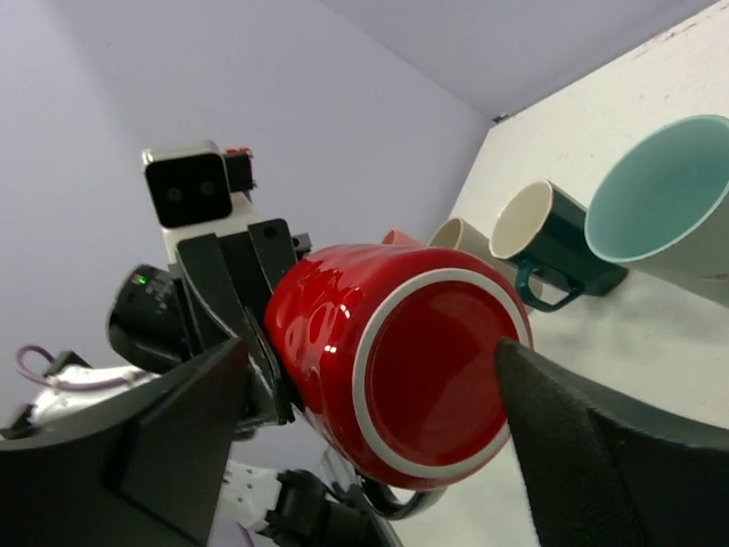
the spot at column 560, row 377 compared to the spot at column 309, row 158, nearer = spot at column 560, row 377
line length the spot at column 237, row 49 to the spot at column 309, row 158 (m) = 0.234
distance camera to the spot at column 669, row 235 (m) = 0.339
